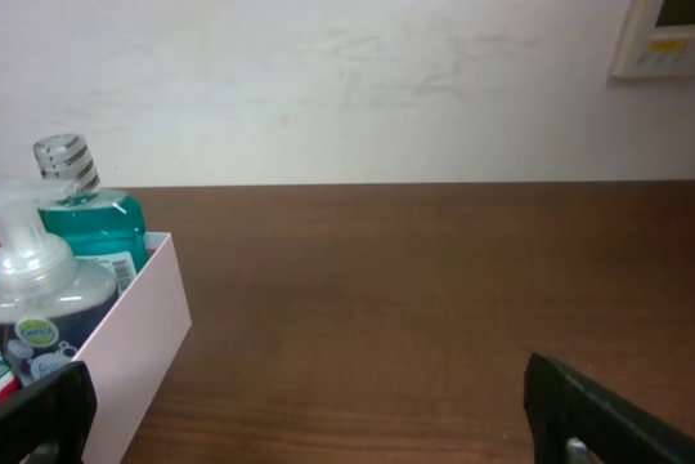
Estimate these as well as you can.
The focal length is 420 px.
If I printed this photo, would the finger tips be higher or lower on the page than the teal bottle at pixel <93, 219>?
Lower.
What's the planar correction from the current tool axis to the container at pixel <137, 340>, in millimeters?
Left 105mm / down 111mm.
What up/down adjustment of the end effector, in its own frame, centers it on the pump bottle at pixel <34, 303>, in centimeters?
Down 7.0cm.
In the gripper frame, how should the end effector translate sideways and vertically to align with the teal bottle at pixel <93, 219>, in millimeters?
Left 134mm / down 37mm.
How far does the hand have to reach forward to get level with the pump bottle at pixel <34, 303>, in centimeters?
13.2cm.
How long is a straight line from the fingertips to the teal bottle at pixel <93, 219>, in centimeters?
22.8cm.
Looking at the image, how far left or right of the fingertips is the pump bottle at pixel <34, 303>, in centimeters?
Left 15.4cm.
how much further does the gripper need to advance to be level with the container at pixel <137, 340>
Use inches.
5.9in.
